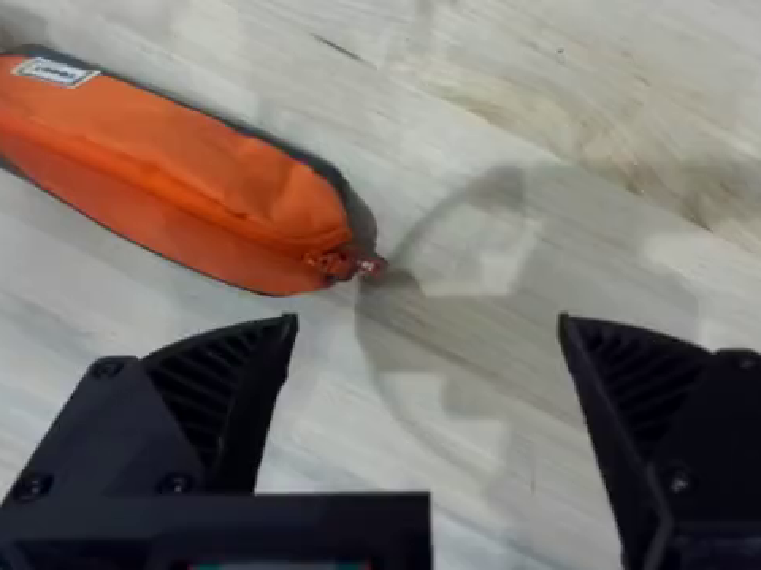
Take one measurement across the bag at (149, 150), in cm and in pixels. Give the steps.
Real size ≈ 7.8 cm
Edges: (117, 233), (172, 96)
Apparent size = √((172 - 117)² + (233 - 96)²) = 148 px
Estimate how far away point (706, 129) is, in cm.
32.0
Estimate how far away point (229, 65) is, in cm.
34.1
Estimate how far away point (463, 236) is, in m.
0.341
